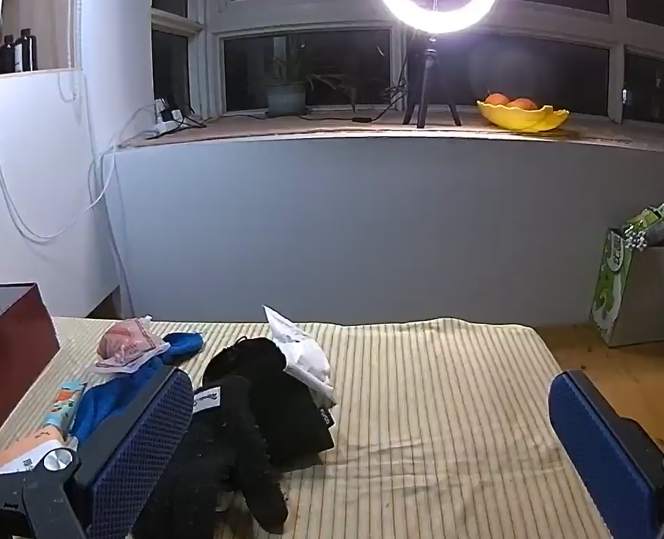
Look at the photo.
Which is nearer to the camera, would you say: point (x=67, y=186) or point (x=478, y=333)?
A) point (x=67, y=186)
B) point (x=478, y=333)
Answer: B)
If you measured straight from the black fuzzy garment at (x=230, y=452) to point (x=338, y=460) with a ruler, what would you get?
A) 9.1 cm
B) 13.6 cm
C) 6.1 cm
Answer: A)
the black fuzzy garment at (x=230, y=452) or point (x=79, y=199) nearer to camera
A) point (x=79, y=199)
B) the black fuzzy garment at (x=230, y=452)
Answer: B)
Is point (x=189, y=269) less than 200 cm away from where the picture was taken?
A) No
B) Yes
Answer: B)
